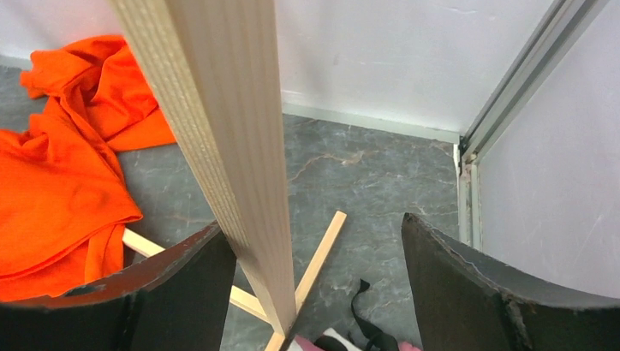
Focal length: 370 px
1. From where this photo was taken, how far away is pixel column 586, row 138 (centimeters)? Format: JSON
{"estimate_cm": 30.0}
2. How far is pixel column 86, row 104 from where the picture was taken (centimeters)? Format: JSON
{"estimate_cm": 48.8}
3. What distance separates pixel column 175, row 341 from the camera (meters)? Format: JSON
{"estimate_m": 0.087}
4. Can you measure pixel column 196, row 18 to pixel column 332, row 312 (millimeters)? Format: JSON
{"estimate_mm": 376}
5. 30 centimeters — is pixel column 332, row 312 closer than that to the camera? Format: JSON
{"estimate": false}
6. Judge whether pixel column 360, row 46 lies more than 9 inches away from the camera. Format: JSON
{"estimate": true}
